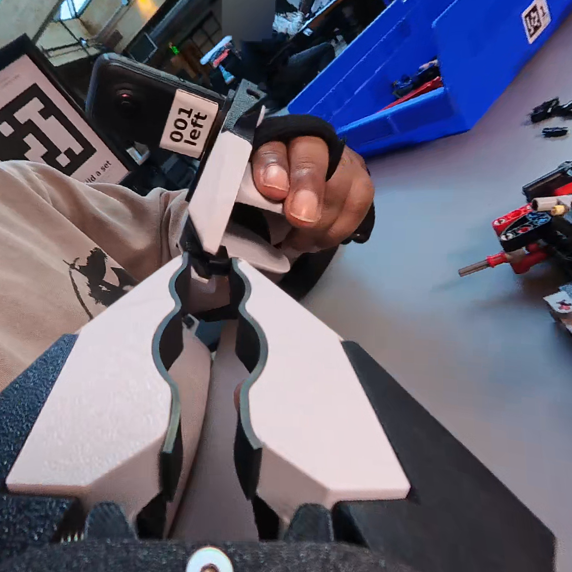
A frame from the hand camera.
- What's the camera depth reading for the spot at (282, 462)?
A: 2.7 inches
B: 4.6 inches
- A
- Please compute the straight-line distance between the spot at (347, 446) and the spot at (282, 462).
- 0.5 inches
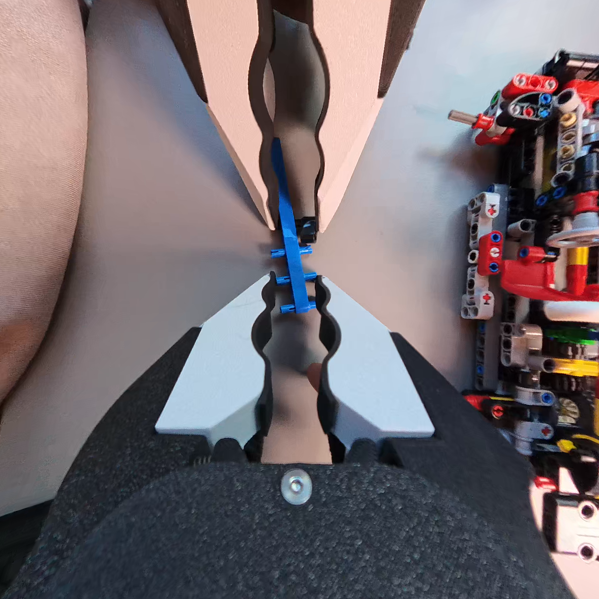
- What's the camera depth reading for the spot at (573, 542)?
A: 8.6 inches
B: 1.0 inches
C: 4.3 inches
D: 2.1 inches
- C
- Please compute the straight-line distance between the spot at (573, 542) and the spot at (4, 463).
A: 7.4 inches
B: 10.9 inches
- B
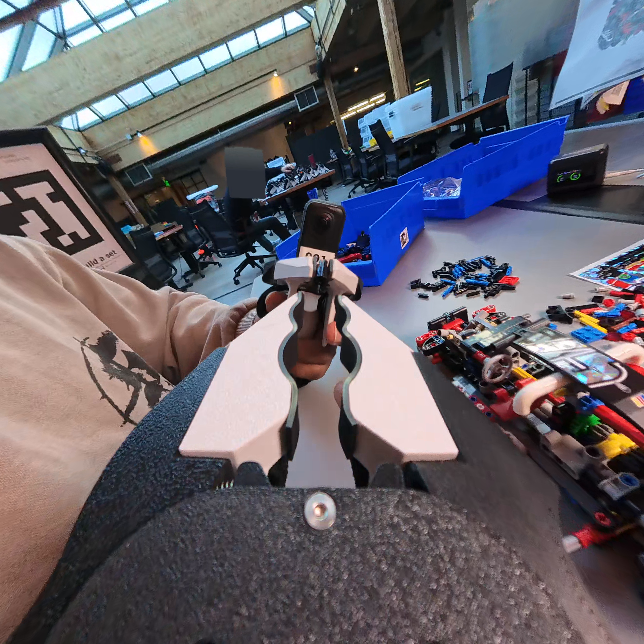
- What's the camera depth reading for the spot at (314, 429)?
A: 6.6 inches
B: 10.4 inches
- B
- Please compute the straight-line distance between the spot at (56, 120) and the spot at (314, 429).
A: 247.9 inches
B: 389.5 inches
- A
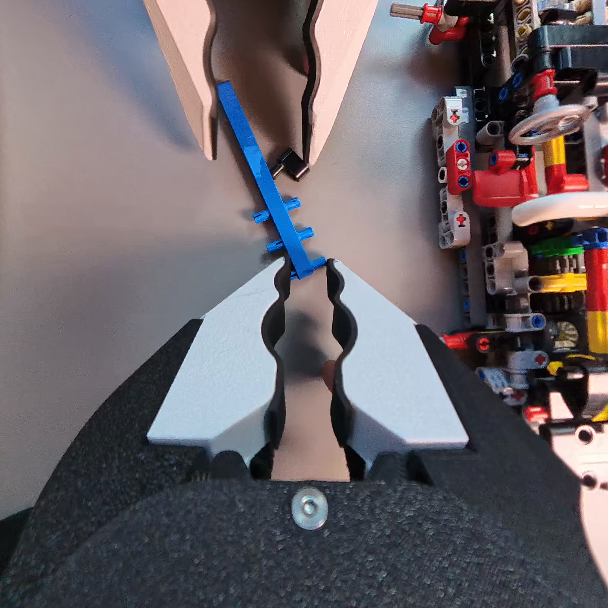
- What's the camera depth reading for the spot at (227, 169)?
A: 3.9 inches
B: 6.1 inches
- B
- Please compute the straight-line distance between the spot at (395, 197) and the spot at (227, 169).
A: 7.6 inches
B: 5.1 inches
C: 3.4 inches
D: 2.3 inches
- C
